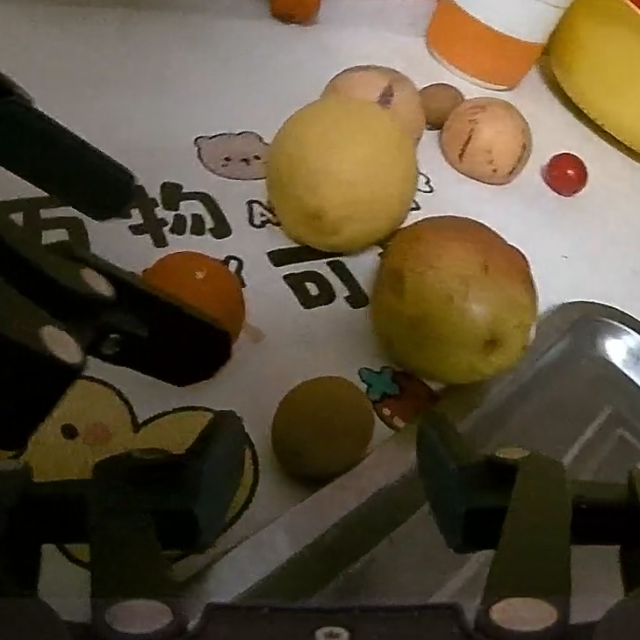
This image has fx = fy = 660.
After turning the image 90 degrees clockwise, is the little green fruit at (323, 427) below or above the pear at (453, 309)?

above

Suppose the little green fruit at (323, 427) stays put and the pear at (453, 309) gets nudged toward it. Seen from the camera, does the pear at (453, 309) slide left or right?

left

